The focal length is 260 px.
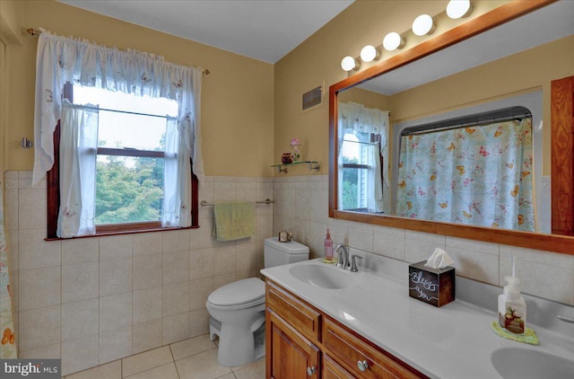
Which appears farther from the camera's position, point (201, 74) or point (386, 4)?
point (201, 74)

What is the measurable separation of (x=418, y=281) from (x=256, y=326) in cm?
131

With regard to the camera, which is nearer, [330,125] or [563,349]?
[563,349]

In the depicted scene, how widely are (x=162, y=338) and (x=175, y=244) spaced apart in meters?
0.75

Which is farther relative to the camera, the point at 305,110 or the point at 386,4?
the point at 305,110

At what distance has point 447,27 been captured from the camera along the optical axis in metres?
1.23

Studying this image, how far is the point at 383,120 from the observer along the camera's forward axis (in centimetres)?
157

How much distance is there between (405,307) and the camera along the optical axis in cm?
112

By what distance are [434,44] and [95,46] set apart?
83.8 inches

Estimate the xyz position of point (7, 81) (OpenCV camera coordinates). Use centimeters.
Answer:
(-173, -67, 163)

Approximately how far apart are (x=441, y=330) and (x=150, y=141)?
219 cm

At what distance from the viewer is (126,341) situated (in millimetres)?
1999

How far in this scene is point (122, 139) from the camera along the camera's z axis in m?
1.99

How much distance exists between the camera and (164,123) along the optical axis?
215cm

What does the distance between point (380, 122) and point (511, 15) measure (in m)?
0.70

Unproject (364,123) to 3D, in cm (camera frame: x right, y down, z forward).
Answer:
(50, -42, 168)

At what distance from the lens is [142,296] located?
2053mm

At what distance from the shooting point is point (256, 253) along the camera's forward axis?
254 cm

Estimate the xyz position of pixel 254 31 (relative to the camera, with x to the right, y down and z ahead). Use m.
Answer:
(-0.26, -1.25, 2.10)

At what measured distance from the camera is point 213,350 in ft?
6.84

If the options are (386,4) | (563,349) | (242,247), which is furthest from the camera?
(242,247)

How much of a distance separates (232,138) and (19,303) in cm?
186

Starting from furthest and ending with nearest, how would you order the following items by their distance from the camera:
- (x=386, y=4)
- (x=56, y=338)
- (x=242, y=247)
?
(x=242, y=247) > (x=56, y=338) > (x=386, y=4)
